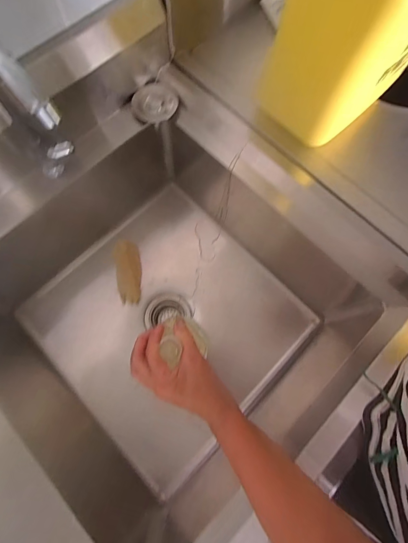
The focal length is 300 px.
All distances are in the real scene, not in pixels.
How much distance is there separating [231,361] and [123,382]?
25.3cm

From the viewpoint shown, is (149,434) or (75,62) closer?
(75,62)

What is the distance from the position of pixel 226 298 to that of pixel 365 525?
448 millimetres

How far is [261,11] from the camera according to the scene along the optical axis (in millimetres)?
612

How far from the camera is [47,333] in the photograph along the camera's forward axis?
0.68 meters

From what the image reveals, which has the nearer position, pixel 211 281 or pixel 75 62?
pixel 75 62

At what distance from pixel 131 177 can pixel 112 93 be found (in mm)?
204

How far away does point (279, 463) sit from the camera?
1.159ft

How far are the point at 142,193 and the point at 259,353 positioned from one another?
482mm

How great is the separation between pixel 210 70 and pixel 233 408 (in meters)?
0.59

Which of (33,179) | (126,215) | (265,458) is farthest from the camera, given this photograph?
(126,215)

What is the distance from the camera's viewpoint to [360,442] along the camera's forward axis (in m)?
0.43

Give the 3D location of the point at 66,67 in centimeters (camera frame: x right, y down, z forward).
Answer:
(-21.4, -31.8, 44.1)

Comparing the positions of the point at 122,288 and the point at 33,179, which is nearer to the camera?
the point at 33,179

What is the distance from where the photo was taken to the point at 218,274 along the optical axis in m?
0.75

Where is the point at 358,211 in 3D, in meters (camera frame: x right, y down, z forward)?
(0.257, -0.102, 0.507)

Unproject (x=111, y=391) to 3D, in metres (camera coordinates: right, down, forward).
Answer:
(-0.203, 0.260, 0.675)

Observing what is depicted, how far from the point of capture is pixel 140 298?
2.440 feet

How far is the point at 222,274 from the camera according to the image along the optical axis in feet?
2.46

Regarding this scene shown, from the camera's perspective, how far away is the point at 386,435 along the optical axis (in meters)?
0.39

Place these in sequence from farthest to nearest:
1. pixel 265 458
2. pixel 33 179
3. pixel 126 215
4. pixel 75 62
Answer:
pixel 126 215 > pixel 33 179 > pixel 75 62 > pixel 265 458

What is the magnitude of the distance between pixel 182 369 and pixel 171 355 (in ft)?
0.07

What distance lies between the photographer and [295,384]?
560 millimetres
